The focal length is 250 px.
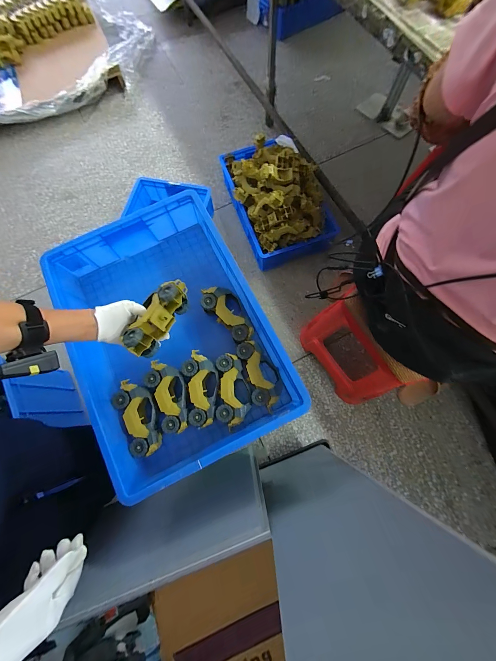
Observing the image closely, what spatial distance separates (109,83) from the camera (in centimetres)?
151.8

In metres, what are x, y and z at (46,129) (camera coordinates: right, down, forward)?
(-1.201, -1.197, 1.496)

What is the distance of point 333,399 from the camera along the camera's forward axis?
3.416 feet

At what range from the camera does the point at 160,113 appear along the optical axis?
1.504 metres

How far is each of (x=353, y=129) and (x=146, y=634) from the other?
2120 millimetres

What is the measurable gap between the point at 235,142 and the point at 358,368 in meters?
1.417

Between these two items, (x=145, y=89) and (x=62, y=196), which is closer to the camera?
(x=62, y=196)

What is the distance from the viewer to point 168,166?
4.546ft

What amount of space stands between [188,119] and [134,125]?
1.043 ft

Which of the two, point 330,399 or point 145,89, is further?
point 145,89

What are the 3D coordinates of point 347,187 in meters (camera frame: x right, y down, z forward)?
(0.535, -0.769, 1.353)

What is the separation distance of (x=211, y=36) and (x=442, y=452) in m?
2.761

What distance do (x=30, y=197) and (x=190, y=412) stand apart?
1.581 meters

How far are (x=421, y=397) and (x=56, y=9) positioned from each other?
3.037 metres

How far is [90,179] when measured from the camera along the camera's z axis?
1.386m

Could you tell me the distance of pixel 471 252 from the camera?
36.6cm

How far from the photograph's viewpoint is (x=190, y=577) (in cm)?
59.5

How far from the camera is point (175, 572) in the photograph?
1.403 feet

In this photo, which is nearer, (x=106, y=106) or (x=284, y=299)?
(x=284, y=299)

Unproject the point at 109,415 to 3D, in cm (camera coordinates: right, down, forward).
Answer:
(-30.0, 18.6, 54.7)

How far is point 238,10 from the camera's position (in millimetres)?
1817

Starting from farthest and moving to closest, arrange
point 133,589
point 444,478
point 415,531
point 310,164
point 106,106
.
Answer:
point 106,106
point 310,164
point 444,478
point 133,589
point 415,531

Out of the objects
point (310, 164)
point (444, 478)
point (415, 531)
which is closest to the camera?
point (415, 531)
